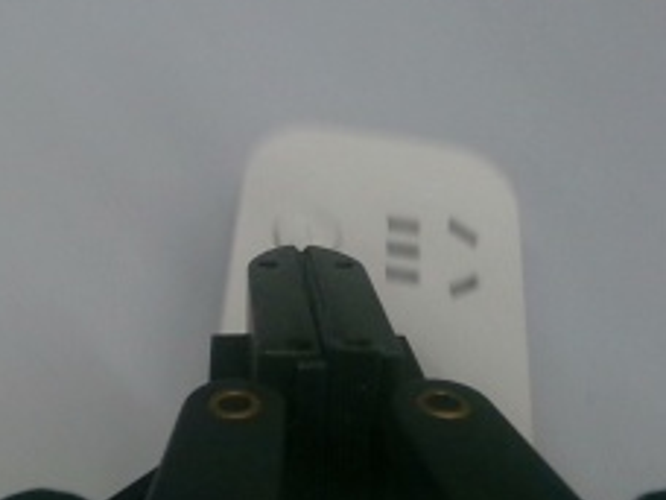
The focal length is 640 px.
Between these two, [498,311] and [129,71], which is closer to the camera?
[498,311]

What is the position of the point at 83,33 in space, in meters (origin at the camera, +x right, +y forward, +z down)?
(-0.077, 0.186, -0.067)

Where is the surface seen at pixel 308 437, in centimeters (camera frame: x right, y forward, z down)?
(-0.3, 7.4, 2.2)

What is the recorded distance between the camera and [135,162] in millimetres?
172

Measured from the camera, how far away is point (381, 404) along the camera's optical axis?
76 millimetres

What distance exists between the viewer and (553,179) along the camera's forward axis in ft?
0.659

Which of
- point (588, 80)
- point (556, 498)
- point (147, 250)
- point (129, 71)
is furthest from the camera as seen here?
point (588, 80)

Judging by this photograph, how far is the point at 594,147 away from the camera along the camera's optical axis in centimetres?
21.0

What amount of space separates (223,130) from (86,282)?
0.197 ft

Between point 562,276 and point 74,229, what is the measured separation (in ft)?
0.441

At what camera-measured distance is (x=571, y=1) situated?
235mm

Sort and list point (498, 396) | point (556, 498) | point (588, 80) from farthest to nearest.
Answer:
point (588, 80) → point (498, 396) → point (556, 498)

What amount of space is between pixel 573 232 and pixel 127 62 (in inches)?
5.52

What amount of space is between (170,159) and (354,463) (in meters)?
0.121

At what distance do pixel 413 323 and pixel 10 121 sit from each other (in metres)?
0.124

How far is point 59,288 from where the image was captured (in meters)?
0.153

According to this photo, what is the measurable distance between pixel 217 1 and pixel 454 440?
0.176 meters

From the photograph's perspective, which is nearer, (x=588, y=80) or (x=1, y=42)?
(x=1, y=42)

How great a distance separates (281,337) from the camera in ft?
0.257

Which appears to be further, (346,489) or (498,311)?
(498,311)

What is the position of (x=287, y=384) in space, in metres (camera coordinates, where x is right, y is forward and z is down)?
(-0.006, 0.075, 0.016)

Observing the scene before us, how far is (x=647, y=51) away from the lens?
23.2 centimetres

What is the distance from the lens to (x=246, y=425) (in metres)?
0.065
